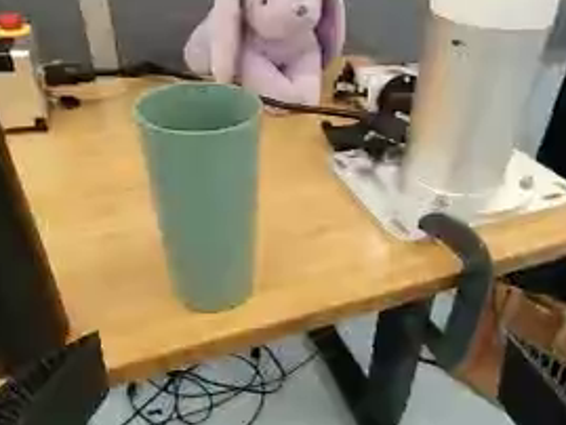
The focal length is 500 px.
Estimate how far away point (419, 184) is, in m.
0.554
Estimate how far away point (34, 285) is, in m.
0.340
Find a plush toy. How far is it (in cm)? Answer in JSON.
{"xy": [270, 34], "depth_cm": 69.5}
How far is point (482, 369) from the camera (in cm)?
118.4
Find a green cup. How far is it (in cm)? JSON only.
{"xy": [205, 165], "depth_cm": 32.9}
